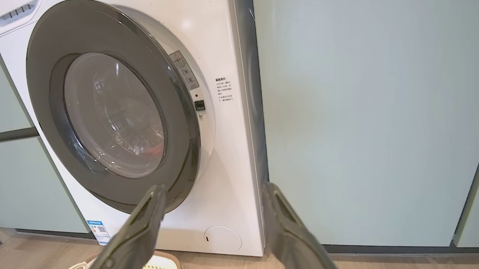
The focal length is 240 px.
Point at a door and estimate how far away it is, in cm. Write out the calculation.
Position in the image: (47, 65)
Opposite edges: (49, 9), (179, 205)
Apparent size = sqrt((179 - 49)^2 + (205 - 9)^2) = 235 px
Actual size ≈ 51.5 cm
Distance from the camera = focal length * actual size / apparent size = 240 * 51.5 / 235 = 52.6 cm
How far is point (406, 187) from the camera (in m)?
0.511
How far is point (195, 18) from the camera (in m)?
0.449
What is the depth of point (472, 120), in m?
0.423
